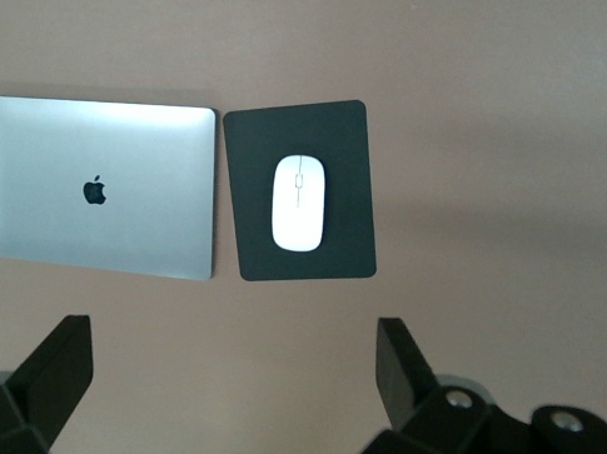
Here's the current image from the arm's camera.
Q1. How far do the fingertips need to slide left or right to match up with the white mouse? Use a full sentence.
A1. The left/right gap between the gripper fingers and the white mouse measures 48 millimeters right.

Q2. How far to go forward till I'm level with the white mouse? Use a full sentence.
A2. The gripper's remaining advance to be level with the white mouse is 385 millimeters.

